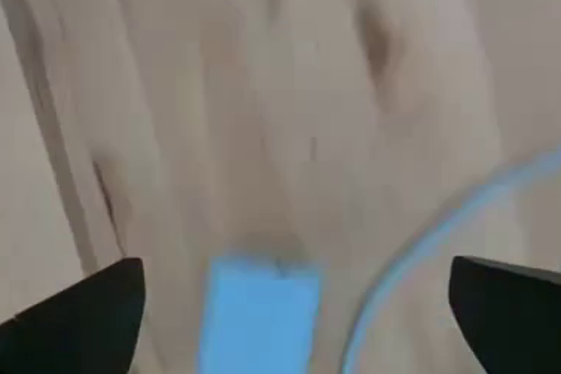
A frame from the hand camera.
Q: How far would the fingers have to move in a straight line to touch the pale blue charger block at x=259, y=324? [meters] Format: JSON
A: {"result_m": 0.056}
